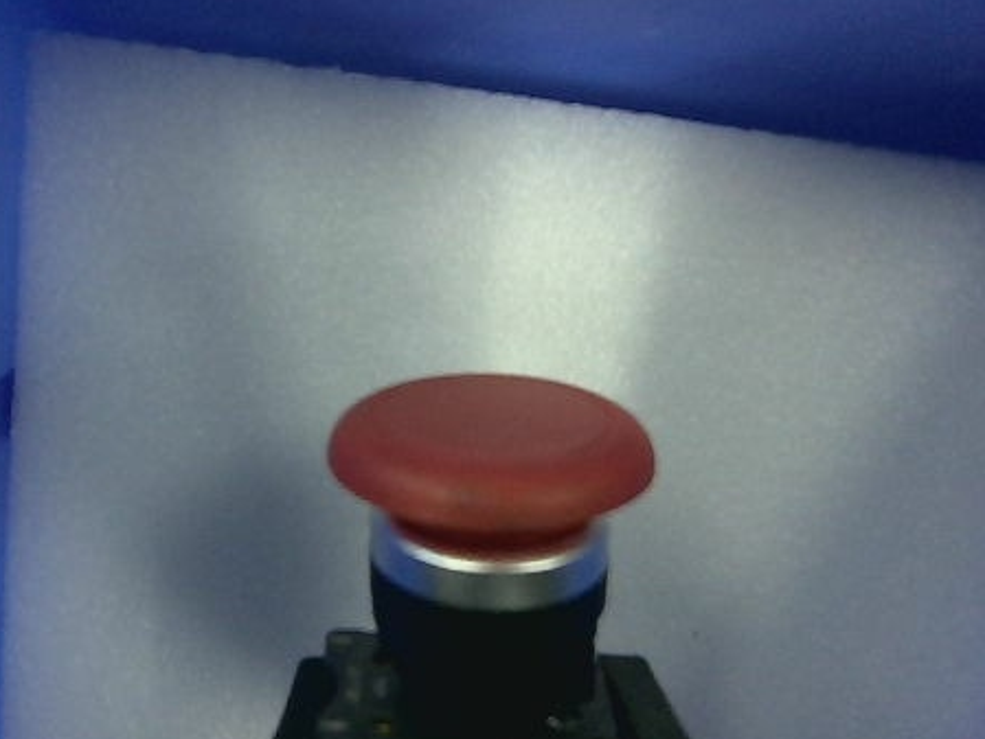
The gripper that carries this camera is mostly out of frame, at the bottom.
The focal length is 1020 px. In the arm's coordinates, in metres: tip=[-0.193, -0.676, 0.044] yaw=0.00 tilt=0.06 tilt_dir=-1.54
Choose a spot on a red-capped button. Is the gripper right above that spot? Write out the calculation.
Red-capped button: pixel (485, 461)
Going straight down, the gripper lands at: (463, 673)
Error right in the picture ~ 0.001 m
Error up in the picture ~ 0.049 m
Picture right, in the arm's axes = (cos(yaw), sin(yaw)) = (cos(0.00), sin(0.00)) = (1.000, 0.000)
Picture up, in the arm's axes = (-sin(yaw), cos(yaw)) = (0.000, 1.000)
Move = error right * picture right + error up * picture up = 0.001 * (1.000, 0.000) + 0.049 * (0.000, 1.000) = (0.001, 0.049) m
New position = tip + move = (-0.193, -0.676) + (0.001, 0.049) = (-0.192, -0.627) m
Length of the move = sqrt(0.001**2 + 0.049**2) = 0.049 m
Lined up (within 0.02 m)? 0.049 >= 0.02, so no
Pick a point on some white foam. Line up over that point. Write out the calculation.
White foam: pixel (845, 334)
Going straight down, the gripper lands at: (463, 673)
Error right in the picture ~ 0.062 m
Error up in the picture ~ 0.058 m
Picture right, in the arm's axes = (cos(yaw), sin(yaw)) = (cos(0.00), sin(0.00)) = (1.000, 0.000)
Picture up, in the arm's axes = (-sin(yaw), cos(yaw)) = (0.000, 1.000)
Move = error right * picture right + error up * picture up = 0.062 * (1.000, 0.000) + 0.058 * (0.000, 1.000) = (0.062, 0.058) m
New position = tip + move = (-0.193, -0.676) + (0.062, 0.058) = (-0.131, -0.618) m
Length of the move = sqrt(0.062**2 + 0.058**2) = 0.085 m
Lined up already (within 0.02 m)? 0.085 >= 0.02, so no
